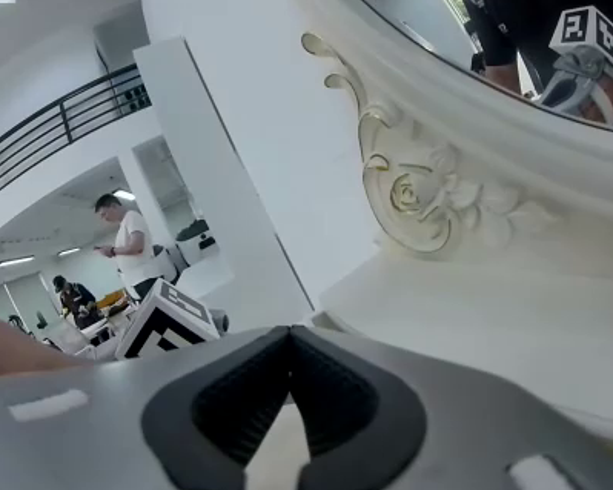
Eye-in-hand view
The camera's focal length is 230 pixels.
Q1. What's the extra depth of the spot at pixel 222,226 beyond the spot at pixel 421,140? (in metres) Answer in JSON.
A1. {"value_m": 0.753}

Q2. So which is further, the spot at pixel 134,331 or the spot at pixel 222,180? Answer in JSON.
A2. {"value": "spot at pixel 222,180"}

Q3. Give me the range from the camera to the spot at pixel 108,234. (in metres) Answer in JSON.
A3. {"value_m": 4.130}

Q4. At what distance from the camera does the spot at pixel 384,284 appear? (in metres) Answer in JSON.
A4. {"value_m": 0.288}

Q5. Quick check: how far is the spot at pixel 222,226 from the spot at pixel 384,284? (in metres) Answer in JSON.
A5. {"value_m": 0.821}

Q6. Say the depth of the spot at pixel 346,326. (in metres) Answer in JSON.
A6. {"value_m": 0.250}

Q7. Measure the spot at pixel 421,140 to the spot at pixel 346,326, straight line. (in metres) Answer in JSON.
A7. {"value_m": 0.207}

